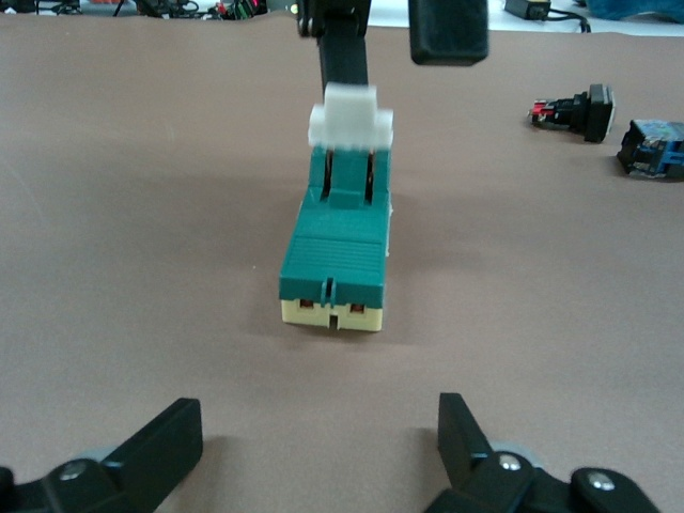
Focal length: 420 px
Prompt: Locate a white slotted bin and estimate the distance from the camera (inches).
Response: I can't find the white slotted bin in this picture.

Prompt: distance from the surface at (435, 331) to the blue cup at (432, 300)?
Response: The camera can't see the blue cup from here.

Prompt: Is the dark-green rectangular load switch more distant from the camera than 11 inches? (yes/no)
Response: No

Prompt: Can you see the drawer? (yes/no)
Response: No

